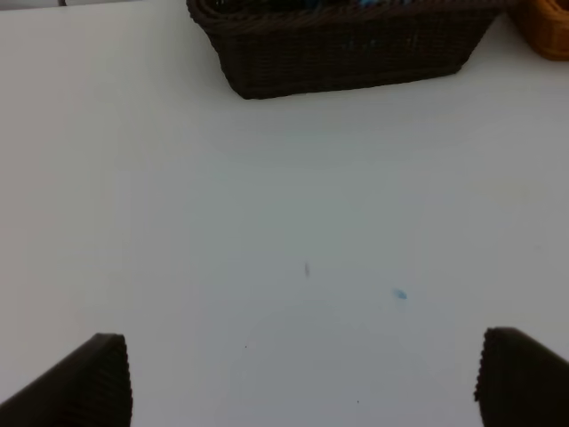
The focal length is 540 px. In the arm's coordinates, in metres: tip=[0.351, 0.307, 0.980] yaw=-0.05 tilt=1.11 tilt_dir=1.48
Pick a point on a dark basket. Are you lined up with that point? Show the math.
Dark basket: pixel (347, 53)
Going straight down, the gripper lands: below the image
Offset right in the image ≈ 0.068 m
Offset up in the image ≈ 0.393 m
Image right, in the arm's axes = (cos(yaw), sin(yaw)) = (cos(-0.05), sin(-0.05)) = (0.999, -0.050)
Image up, in the arm's axes = (-sin(yaw), cos(yaw)) = (0.050, 0.999)
Move = offset right × image right + offset up × image up = 0.068 × (0.999, -0.050) + 0.393 × (0.050, 0.999) = (0.088, 0.389) m
Goal = tip + move = (0.351, 0.307) + (0.088, 0.389) = (0.439, 0.696) m
Length of the move = √(0.088² + 0.389²) = 0.399 m
Lined up (within 0.02 m)? 0.399 ≥ 0.02, so no
